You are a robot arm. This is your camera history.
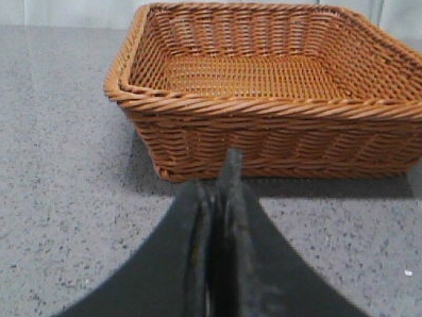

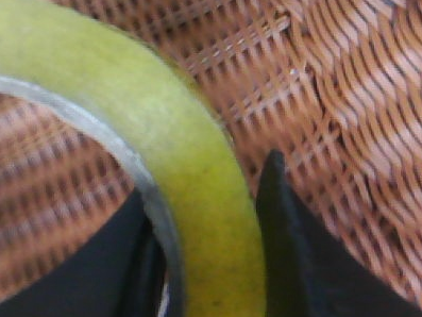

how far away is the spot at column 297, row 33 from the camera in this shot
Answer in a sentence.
I'd estimate 0.188 metres.
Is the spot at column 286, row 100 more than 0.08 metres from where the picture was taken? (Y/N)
Y
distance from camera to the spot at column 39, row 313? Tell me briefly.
Roughly 0.070 metres.
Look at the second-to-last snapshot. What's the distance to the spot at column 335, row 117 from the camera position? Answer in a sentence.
It's 0.296 metres away.
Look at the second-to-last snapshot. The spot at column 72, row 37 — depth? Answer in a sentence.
It's about 0.706 metres away.
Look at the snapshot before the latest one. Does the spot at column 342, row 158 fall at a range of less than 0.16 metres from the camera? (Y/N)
N
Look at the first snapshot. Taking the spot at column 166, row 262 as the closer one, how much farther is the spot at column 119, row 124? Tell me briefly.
0.347 metres more distance.
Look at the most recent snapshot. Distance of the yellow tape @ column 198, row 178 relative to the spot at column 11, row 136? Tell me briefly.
Close to 0.133 metres.
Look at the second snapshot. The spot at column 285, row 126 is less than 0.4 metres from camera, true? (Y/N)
Y
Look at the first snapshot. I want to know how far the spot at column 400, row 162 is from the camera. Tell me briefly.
Maybe 0.341 metres.
